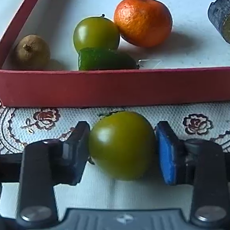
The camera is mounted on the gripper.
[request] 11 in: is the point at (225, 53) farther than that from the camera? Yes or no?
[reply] No
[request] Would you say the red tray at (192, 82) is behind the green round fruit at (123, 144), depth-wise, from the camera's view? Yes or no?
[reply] Yes
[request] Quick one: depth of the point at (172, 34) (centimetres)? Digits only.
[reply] 24.3
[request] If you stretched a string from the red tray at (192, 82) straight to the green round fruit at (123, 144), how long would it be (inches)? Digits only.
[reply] 2.5
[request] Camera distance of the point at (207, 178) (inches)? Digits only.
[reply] 3.1
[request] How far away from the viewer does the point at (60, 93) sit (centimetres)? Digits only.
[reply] 18.5
